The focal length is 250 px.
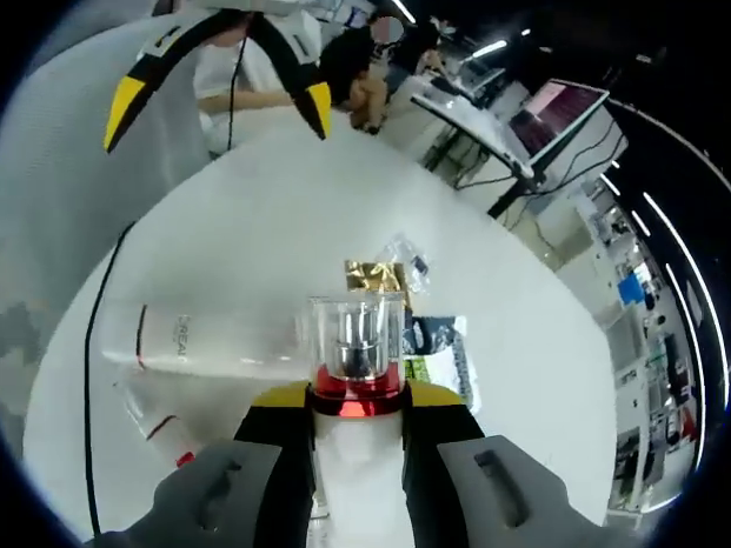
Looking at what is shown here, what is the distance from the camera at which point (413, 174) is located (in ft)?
1.37

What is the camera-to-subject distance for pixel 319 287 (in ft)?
0.72

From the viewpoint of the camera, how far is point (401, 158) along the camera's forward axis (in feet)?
1.43

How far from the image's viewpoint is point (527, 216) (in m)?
2.98

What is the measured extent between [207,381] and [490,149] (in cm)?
50.3

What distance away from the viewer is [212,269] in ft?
0.59

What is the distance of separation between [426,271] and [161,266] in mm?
278

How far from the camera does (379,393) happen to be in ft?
0.28

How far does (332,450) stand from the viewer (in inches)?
3.23

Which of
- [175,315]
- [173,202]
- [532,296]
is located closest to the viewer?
[175,315]

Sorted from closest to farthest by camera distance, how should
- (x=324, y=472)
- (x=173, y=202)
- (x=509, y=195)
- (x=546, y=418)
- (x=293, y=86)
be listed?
(x=324, y=472)
(x=293, y=86)
(x=173, y=202)
(x=546, y=418)
(x=509, y=195)

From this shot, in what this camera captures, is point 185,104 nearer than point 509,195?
Yes

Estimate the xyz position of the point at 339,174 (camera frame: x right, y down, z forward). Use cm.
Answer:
(-3.5, -13.6, 32.2)

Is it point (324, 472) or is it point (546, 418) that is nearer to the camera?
point (324, 472)

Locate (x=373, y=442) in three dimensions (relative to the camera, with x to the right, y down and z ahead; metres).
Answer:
(0.004, 0.069, 0.085)

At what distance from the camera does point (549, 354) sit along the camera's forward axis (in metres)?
0.33

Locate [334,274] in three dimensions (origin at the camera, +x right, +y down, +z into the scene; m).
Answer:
(-0.029, 0.001, 0.233)

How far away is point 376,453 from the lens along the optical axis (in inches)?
3.37

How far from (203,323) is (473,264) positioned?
34.4 centimetres

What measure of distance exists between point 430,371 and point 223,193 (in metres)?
0.28

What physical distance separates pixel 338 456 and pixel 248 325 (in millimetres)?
109

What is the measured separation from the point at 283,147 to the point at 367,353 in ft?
1.07

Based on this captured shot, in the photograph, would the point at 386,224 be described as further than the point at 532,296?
No
